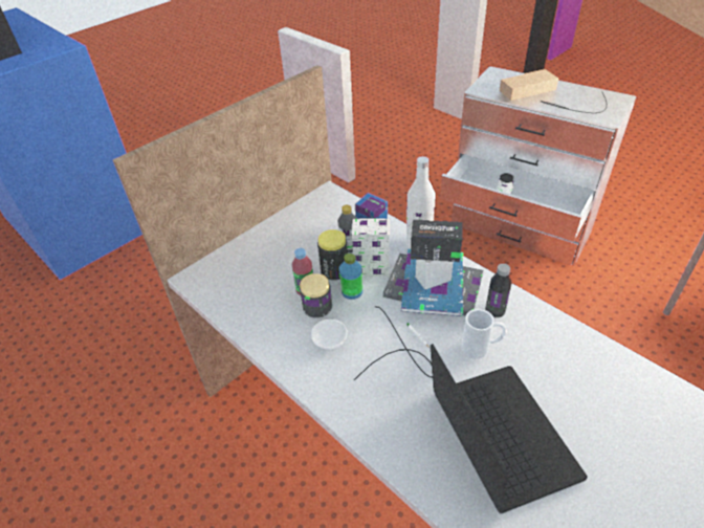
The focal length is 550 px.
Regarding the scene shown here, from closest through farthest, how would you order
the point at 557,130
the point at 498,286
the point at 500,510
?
the point at 500,510 < the point at 498,286 < the point at 557,130

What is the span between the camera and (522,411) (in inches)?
49.45

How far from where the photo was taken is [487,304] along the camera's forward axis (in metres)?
1.461

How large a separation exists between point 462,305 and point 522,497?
50.5cm

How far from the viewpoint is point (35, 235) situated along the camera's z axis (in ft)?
7.722

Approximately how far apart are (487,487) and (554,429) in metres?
0.219

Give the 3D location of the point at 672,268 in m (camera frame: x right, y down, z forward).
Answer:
(1.390, 0.021, 2.421)

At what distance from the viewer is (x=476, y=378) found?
52.10 inches

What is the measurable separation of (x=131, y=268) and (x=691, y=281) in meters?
2.477

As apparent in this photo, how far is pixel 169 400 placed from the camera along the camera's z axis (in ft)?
6.723

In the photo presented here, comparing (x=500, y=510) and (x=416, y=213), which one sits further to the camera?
(x=416, y=213)

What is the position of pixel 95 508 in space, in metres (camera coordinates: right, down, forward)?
(-0.821, 0.784, 1.770)

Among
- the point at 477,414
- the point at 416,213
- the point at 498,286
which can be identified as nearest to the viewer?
the point at 477,414

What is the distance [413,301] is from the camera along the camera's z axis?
1.487 meters

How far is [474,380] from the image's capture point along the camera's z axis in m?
1.319

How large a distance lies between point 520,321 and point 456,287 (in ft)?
0.615

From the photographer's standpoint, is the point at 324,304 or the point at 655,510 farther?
the point at 324,304

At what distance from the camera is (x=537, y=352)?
1.385m

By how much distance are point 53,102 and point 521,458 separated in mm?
2089

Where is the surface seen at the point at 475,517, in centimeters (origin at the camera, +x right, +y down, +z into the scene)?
(24.5, 50.3, 110.5)

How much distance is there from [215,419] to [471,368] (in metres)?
1.046

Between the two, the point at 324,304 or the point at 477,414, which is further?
the point at 324,304

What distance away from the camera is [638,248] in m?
2.519
